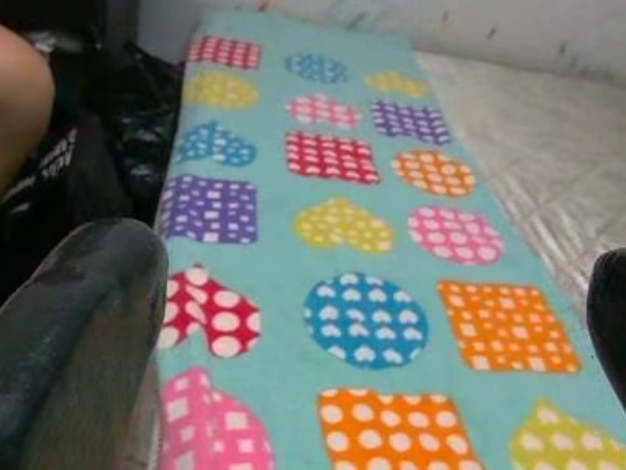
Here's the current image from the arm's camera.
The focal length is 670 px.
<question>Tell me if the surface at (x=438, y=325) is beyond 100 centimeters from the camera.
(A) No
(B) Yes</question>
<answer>A</answer>
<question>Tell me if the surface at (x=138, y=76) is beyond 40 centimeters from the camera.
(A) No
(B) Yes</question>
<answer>B</answer>
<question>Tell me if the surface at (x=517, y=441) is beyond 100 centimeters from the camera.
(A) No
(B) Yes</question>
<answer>A</answer>
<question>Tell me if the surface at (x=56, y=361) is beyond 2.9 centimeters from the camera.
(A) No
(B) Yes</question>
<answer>B</answer>
